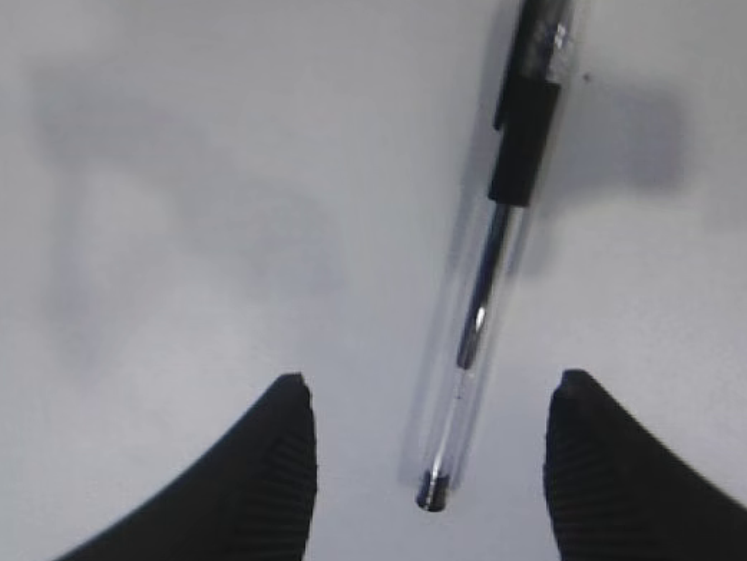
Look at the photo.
axial distance tip to the pen: 6.6 centimetres
wrist-cam vertical offset from the gripper's centerline to the pen: 4.3 centimetres up
side offset from the fingertips to the pen: 2.8 centimetres right
